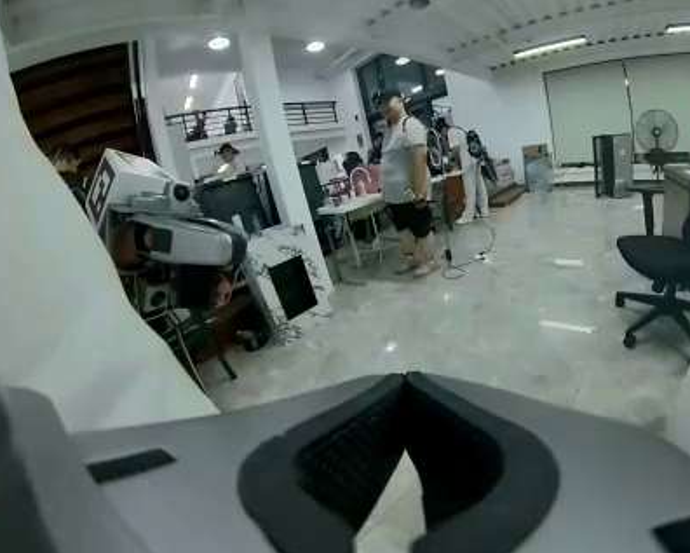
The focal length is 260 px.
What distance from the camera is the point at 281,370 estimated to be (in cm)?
173.4

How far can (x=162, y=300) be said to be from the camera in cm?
25.9

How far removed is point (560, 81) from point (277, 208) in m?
5.867

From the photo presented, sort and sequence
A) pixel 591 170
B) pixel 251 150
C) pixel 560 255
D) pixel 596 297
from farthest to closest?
1. pixel 251 150
2. pixel 591 170
3. pixel 560 255
4. pixel 596 297

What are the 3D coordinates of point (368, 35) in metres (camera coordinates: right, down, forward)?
(0.138, -2.941, 2.487)

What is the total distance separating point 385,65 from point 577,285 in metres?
5.995

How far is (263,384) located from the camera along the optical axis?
165.5 cm

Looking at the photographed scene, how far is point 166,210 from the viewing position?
252mm

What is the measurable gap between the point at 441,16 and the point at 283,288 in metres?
3.613

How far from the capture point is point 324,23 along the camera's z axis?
213.7 cm

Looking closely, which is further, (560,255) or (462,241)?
(462,241)

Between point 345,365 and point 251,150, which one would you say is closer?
point 345,365

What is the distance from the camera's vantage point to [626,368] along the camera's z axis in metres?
0.749

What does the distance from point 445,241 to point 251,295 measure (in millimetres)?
2283

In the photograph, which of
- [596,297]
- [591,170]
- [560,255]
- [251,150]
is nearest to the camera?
[596,297]

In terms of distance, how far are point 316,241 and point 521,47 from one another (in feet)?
15.904

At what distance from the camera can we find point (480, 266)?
86.86 inches

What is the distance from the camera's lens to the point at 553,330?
1.179 meters

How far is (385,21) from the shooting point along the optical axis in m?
2.247

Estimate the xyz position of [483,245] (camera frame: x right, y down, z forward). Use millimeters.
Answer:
(1522, -332, 2621)

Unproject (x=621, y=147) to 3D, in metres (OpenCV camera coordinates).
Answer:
(4.058, -1.893, 2.277)

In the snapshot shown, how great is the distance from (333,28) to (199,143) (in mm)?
4009

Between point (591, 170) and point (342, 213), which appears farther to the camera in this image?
point (591, 170)
